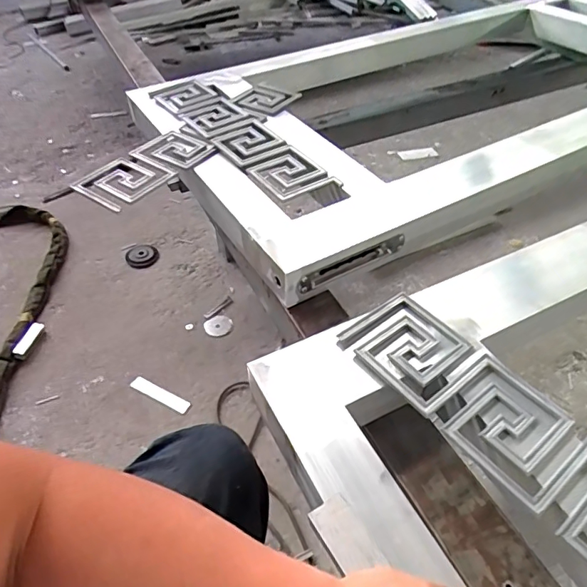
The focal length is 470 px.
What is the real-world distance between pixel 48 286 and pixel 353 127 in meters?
0.958

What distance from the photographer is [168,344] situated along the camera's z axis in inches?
47.84

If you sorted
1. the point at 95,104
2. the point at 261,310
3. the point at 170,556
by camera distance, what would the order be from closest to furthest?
the point at 170,556
the point at 261,310
the point at 95,104

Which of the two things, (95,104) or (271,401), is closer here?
(271,401)

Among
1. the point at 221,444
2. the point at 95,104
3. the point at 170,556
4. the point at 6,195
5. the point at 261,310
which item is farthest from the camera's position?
the point at 95,104

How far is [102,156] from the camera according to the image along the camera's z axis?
1808 millimetres

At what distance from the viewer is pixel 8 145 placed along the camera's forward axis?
73.15 inches

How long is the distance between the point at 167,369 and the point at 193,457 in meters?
0.686

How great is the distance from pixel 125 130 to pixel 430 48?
1.179 meters

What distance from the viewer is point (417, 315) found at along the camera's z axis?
1.999 feet

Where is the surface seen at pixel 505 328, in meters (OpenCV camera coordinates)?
(0.265, 0.044, 0.593)

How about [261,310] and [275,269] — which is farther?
[261,310]

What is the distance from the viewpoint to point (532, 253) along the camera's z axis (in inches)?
27.48

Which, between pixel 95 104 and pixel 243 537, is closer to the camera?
pixel 243 537

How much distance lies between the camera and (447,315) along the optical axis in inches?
23.76

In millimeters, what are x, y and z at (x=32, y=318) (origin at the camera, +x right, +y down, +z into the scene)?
(-675, 65, 1228)

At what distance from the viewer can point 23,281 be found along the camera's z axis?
1.312 m

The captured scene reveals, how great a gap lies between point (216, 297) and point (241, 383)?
308 mm

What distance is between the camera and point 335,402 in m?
0.520

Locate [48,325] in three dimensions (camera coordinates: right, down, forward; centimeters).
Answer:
(-63.1, 8.4, 122.5)

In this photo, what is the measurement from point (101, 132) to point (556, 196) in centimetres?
173.4

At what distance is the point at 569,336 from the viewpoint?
3.954 ft

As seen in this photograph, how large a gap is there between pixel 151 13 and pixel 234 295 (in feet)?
5.674
